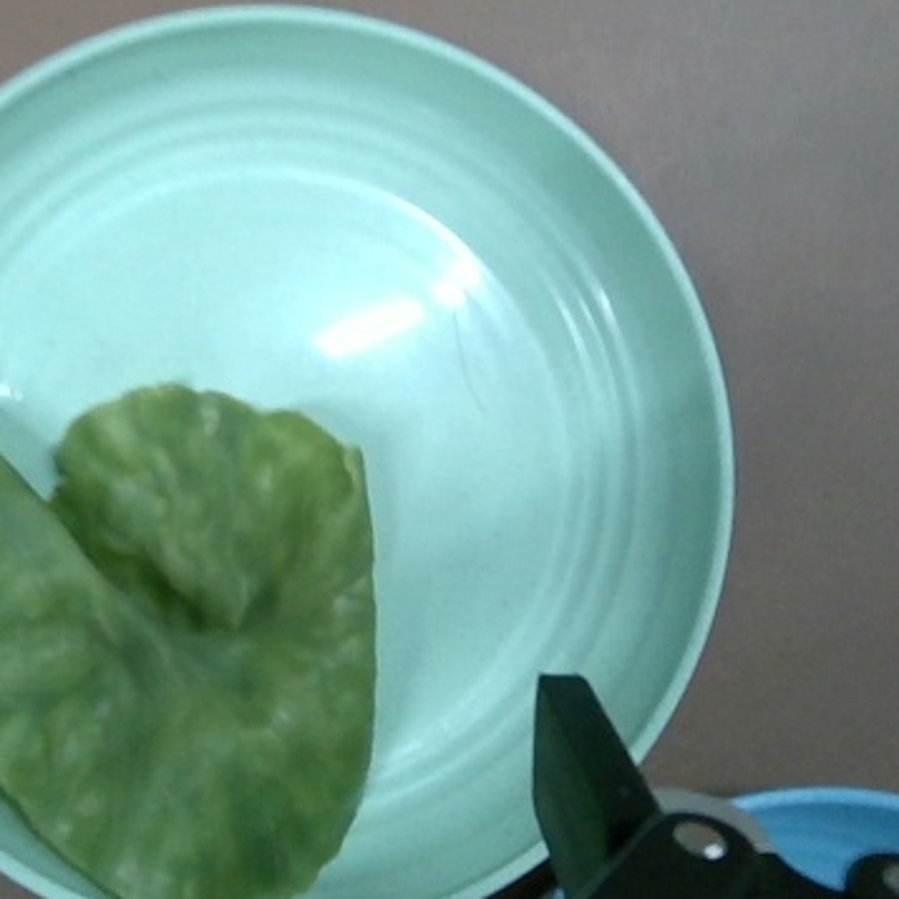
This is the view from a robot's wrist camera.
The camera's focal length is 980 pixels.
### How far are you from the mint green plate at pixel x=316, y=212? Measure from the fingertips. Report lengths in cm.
12.9 cm.

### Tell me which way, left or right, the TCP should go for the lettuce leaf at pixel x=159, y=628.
Left.

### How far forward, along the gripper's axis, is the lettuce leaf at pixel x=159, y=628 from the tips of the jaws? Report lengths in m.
0.056 m.

